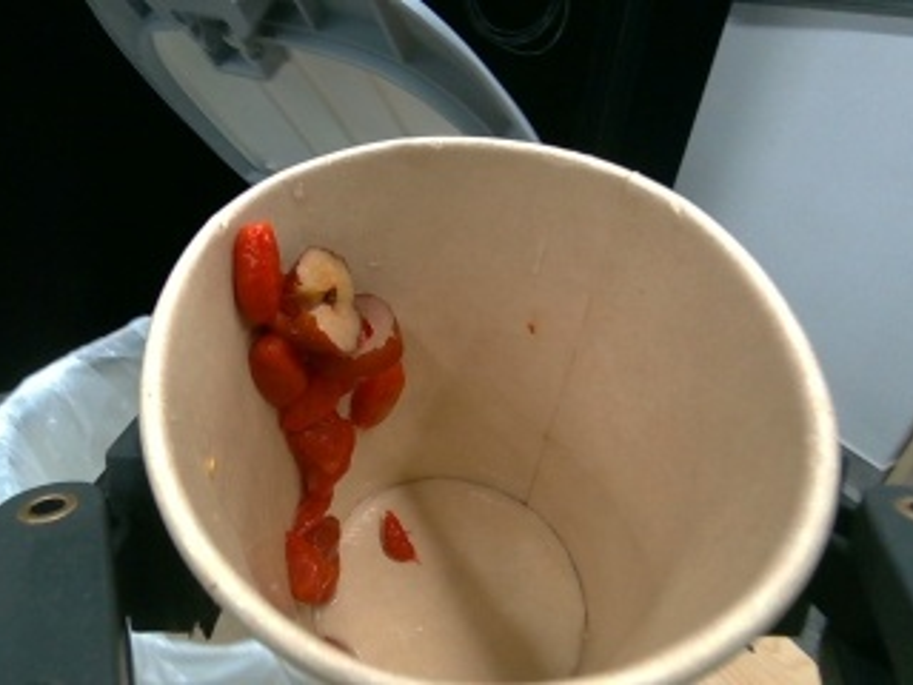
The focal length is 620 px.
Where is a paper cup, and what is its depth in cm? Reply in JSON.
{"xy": [594, 460], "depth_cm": 13.0}
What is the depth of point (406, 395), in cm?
15.3
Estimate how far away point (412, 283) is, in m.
0.13
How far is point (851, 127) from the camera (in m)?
1.22
